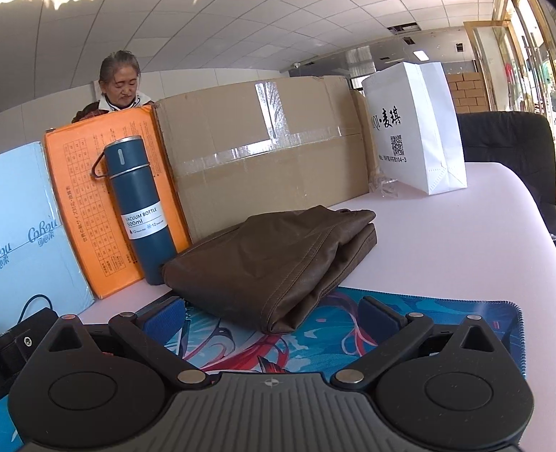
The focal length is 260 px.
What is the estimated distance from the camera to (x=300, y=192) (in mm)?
522

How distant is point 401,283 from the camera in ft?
0.796

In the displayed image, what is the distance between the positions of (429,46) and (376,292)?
5726mm

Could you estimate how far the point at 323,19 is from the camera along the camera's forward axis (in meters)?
3.027

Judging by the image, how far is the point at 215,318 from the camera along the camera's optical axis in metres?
0.258

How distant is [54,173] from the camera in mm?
295

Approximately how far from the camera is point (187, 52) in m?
3.264

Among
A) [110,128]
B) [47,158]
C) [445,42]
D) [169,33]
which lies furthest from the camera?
[445,42]

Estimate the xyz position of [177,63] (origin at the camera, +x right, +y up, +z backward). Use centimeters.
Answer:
(-160.1, 264.7, -355.3)

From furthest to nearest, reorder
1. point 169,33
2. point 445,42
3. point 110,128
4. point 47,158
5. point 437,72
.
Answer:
point 445,42, point 169,33, point 437,72, point 110,128, point 47,158

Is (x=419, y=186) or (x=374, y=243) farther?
(x=419, y=186)

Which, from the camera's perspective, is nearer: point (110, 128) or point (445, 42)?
point (110, 128)

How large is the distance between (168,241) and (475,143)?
1.646m

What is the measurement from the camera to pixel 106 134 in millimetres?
350

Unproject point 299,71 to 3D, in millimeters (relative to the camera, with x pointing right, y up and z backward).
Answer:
(483, 3371, -5151)

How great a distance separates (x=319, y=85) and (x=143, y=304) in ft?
1.688

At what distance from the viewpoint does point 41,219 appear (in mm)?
276

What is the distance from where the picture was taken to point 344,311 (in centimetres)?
22.5

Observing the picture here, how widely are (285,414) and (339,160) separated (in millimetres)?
549

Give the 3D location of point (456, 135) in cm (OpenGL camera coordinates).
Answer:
(35.1, 17.9, -42.0)

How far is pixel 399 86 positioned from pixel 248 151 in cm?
32.1

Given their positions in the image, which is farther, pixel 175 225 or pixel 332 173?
pixel 332 173

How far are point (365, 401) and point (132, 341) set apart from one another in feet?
0.215
